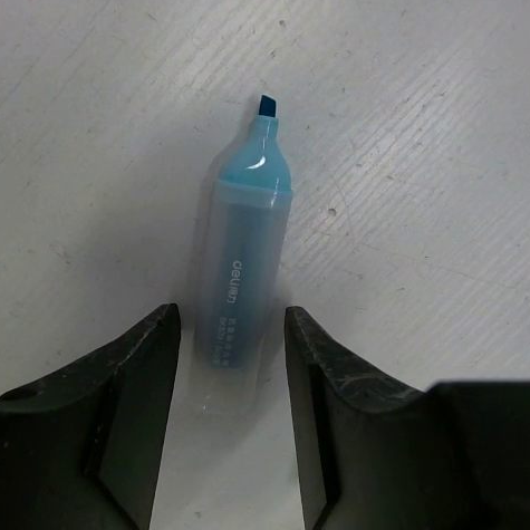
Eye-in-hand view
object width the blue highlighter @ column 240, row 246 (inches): 1
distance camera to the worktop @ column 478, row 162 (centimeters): 14
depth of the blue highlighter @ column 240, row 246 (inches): 5
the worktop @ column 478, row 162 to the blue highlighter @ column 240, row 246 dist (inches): 3
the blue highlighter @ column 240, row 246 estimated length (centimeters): 11
